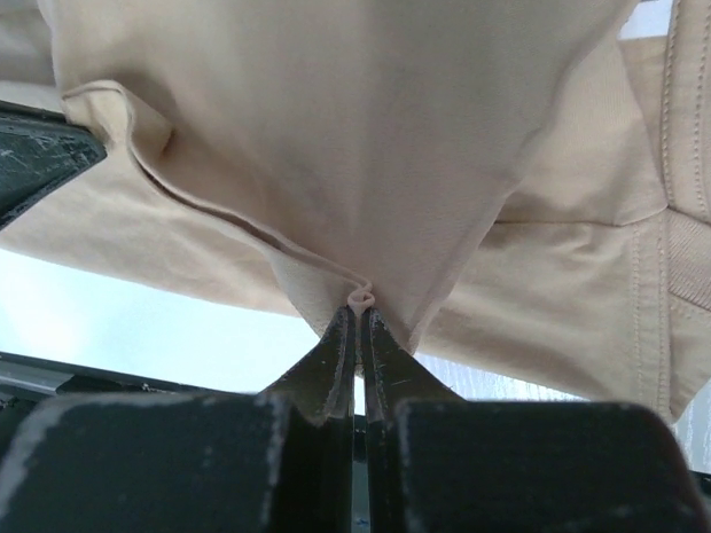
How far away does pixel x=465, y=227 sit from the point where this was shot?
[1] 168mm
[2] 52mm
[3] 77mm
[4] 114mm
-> 1
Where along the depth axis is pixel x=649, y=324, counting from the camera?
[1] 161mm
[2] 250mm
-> 1
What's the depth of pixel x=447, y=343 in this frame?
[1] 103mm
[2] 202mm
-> 2
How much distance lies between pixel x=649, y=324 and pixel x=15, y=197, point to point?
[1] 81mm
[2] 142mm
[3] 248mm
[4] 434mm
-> 3
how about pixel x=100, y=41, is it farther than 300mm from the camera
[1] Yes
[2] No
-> 2
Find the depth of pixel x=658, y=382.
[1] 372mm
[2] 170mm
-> 2
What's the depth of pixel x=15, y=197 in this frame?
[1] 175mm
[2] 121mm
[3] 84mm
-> 1
